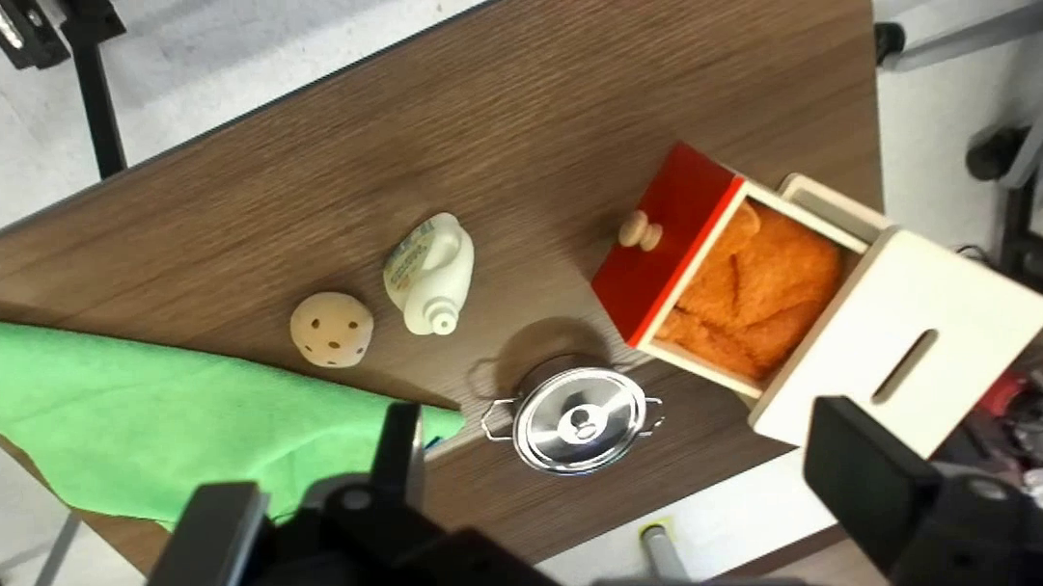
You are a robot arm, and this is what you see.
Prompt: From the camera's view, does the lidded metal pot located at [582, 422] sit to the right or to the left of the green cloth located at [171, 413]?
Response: right

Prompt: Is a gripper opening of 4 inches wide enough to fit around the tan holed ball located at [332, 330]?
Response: Yes.

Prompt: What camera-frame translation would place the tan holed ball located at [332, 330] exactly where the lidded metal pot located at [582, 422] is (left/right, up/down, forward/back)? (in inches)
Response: 6.5 right, 2.6 down, 3.2 forward

